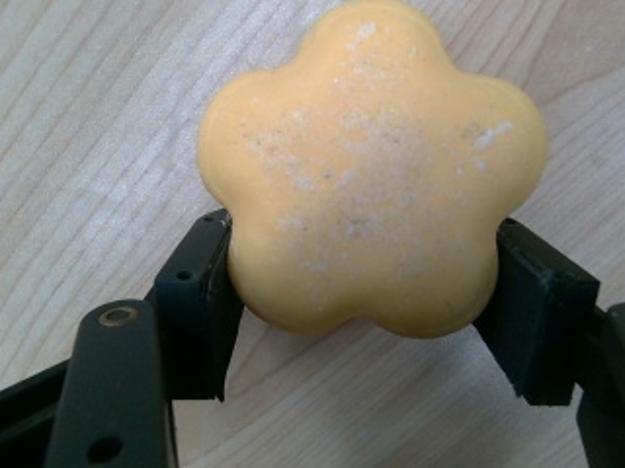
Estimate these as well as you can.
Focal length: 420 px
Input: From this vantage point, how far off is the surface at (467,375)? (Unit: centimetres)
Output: It's about 11.7 centimetres away.
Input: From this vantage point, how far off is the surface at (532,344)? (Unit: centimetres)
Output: It's about 7.2 centimetres away.
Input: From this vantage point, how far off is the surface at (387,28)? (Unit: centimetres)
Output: It's about 6.8 centimetres away.
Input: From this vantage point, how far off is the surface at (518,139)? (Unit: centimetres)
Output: It's about 7.0 centimetres away.
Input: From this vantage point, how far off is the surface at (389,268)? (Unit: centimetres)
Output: It's about 7.3 centimetres away.
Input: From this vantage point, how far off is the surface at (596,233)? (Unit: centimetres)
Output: It's about 10.6 centimetres away.
